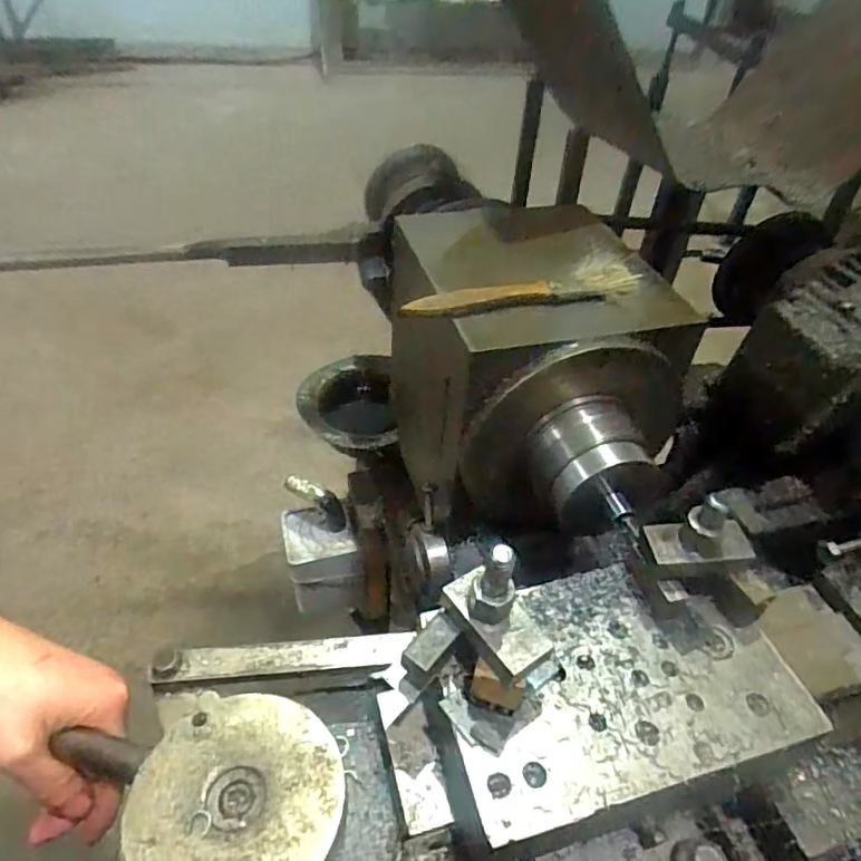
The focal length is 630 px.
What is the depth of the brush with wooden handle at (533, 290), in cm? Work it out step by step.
Edges: (402, 313), (639, 278)
True size ≈ 14.7 cm
Size in pixels = √((639 − 402)² + (313 − 278)²) = 240 px
Depth = focal length × true size ÷ size in pixels = 630 × 14.7 ÷ 240 = 38.6 cm
